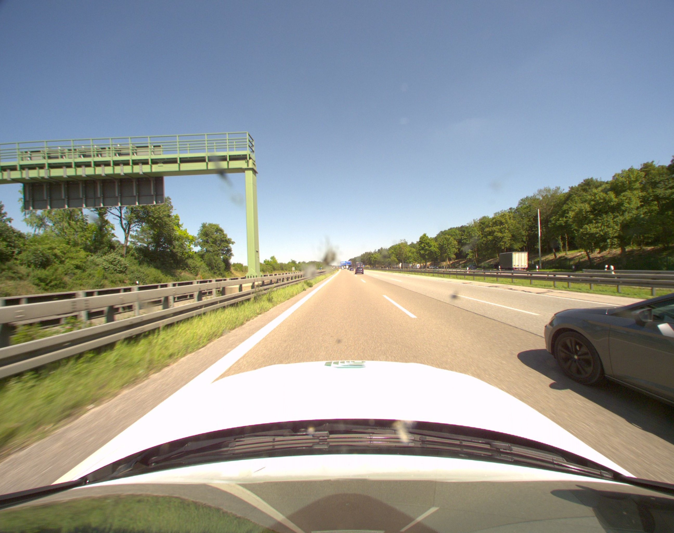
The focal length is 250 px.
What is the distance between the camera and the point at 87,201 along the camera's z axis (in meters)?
14.3

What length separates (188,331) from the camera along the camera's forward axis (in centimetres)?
526

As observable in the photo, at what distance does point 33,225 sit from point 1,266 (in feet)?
111

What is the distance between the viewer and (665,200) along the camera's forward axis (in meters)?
33.5

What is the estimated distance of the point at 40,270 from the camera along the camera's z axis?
896 inches

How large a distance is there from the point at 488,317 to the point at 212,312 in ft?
25.2

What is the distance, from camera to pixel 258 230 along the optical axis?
13771 mm

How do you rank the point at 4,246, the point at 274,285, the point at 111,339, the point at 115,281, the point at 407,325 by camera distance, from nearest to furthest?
the point at 111,339 < the point at 407,325 < the point at 274,285 < the point at 4,246 < the point at 115,281

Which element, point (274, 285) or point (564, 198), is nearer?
point (274, 285)

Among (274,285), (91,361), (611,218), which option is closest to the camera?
(91,361)

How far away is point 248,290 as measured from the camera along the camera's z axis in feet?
30.7

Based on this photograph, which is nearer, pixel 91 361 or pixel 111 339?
pixel 91 361

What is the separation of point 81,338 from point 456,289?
16079 millimetres

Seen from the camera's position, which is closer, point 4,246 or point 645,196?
point 4,246

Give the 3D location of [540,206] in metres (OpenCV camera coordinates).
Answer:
(47.38, -13.68, 60.09)

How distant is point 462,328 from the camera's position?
234 inches

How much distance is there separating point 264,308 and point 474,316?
668cm

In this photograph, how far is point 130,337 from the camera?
4204mm

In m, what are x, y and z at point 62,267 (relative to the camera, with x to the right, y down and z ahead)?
(-27.79, 0.21, 25.05)

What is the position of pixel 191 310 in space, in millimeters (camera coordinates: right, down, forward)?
(-3561, 1058, 5986)

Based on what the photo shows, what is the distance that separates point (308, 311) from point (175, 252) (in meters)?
41.4

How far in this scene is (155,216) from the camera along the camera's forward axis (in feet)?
110

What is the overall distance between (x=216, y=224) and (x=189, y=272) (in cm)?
1780
